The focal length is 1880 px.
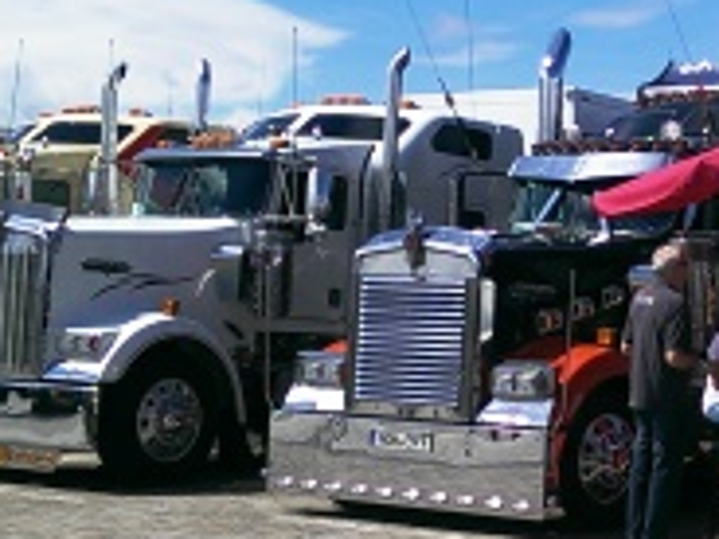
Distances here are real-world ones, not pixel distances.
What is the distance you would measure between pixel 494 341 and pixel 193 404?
11.7 ft

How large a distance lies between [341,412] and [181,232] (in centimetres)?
316

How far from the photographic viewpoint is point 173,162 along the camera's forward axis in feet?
54.2

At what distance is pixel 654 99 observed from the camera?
16.1m

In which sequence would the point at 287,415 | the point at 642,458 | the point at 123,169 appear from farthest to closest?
the point at 123,169, the point at 287,415, the point at 642,458

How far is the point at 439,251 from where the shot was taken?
12.7 m

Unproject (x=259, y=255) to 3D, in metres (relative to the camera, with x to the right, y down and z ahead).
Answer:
(-0.78, -0.11, 15.50)

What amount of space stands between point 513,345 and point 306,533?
5.85 feet

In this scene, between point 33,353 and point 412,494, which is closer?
point 412,494

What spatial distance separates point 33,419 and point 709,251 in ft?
17.6

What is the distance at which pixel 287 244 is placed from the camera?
15.6 meters

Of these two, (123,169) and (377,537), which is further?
(123,169)

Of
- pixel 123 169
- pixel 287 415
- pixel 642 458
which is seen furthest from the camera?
pixel 123 169

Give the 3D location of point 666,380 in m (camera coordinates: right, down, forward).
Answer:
(1.77, 0.65, 10.79)

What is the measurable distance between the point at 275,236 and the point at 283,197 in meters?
0.55

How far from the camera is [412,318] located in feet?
41.8

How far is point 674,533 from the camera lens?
1249 cm

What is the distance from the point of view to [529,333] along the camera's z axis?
41.0ft

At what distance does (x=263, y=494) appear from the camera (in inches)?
575

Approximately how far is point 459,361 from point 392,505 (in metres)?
1.25

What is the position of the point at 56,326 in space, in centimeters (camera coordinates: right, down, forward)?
(-229, 43, 1513)

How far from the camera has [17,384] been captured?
15.0 meters

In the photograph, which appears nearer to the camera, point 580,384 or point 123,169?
point 580,384
